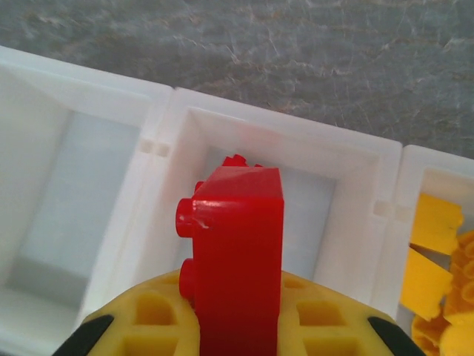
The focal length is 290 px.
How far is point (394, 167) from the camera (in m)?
0.14
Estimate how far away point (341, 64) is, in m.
0.23
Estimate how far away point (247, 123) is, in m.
0.15
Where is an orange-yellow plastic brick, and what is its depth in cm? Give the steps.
Pixel: (426, 282)
Edges: (411, 310), (432, 262)
Size in the image = √((432 − 411)² + (310 − 262)²) = 52 px
Actual size ≈ 3.1 cm
Distance from the camera = focal length × actual size ÷ size in the image = 290 × 3.1 ÷ 52 = 17.3 cm
